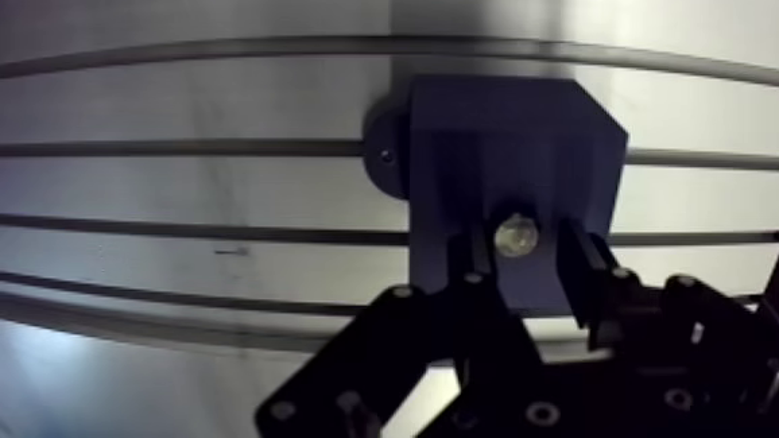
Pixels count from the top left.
the small bright metal bolt at pixel (516, 231) width estimate: 15 mm
